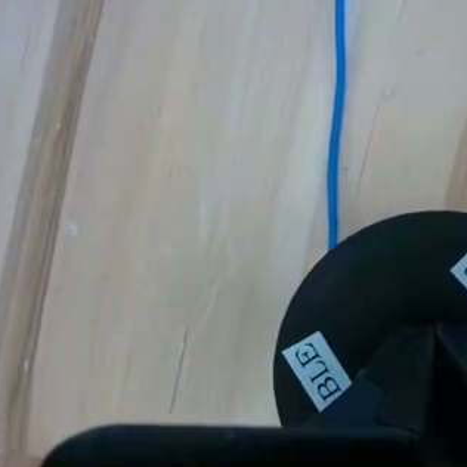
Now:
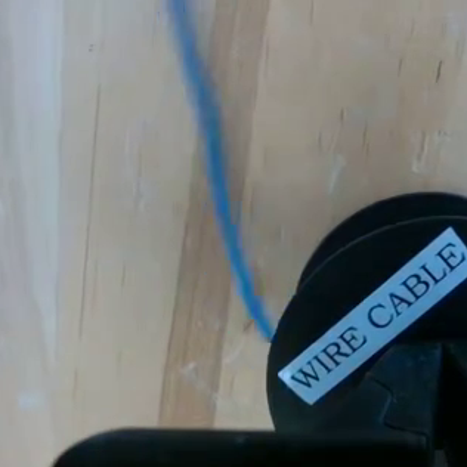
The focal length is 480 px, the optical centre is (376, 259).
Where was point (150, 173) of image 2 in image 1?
hidden
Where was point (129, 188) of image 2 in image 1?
out of view
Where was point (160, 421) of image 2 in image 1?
out of view
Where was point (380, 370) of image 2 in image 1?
on the gripper
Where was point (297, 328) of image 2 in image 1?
moved
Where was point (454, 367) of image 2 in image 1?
on the gripper
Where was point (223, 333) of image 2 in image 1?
out of view
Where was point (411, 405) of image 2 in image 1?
on the gripper
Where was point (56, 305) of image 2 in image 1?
out of view
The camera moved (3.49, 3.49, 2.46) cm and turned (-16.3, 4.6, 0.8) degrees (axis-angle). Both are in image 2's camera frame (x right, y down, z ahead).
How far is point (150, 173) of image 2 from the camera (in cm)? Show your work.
Match in image 1: hidden, so can't triangulate
Depth by eye ≈ 11.2 cm
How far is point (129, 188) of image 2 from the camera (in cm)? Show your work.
Match in image 1: out of view, so can't triangulate
Depth by eye ≈ 11.3 cm
